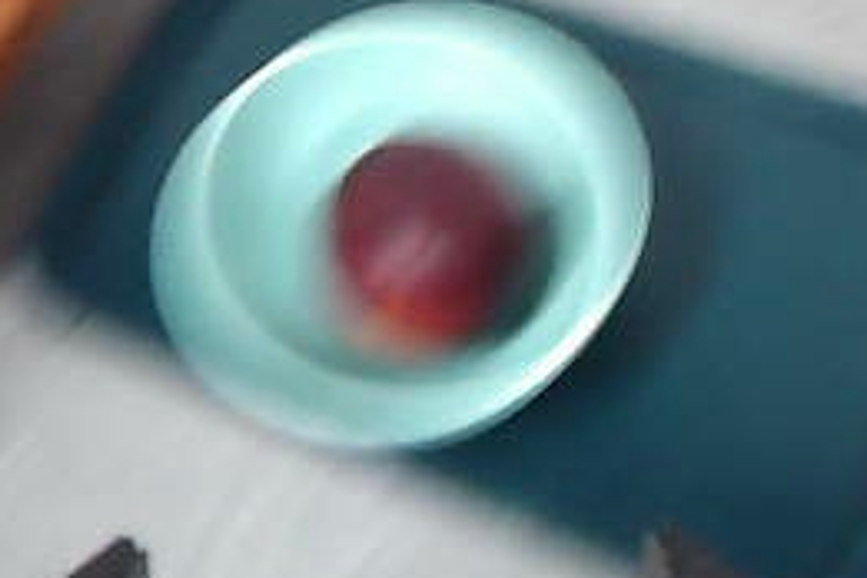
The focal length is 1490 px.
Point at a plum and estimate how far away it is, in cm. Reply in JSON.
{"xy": [433, 227], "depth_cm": 38.4}
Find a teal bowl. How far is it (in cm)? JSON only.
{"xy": [476, 78], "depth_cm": 41.7}
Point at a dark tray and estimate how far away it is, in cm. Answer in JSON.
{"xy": [755, 403], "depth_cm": 41.0}
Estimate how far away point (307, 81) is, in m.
0.417
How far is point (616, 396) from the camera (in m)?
0.418
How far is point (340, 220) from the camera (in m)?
0.396
